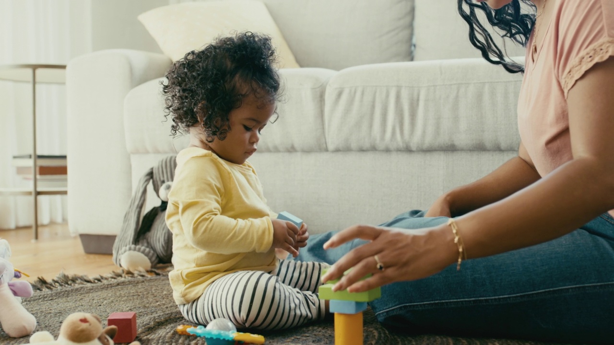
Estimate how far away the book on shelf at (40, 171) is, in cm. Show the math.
Endpoints: (16, 170), (67, 170)
Actual span ≈ 21.9 cm
Span in pixels = 67 - 16 = 51 px
Focal length ≈ 550 px
Distance = focal length · actual span / span in pixels = 550 · 21.9 / 51 = 236.2 cm
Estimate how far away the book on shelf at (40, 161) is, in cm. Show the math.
Endpoints: (12, 160), (66, 160)
Actual span ≈ 23.3 cm
Span in pixels = 66 - 12 = 54 px
Distance = focal length · actual span / span in pixels = 550 · 23.3 / 54 = 237.3 cm
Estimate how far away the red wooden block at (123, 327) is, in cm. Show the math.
Endpoints: (122, 312), (122, 343)
Actual span ≈ 4.9 cm
Span in pixels = 343 - 312 = 31 px
Distance = focal length · actual span / span in pixels = 550 · 4.9 / 31 = 86.9 cm
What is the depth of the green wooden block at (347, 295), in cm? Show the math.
Endpoints: (318, 289), (380, 292)
Actual span ≈ 7.5 cm
Span in pixels = √((380 - 318)² + (292 - 289)²) = 62 px
Distance = focal length · actual span / span in pixels = 550 · 7.5 / 62 = 66.5 cm
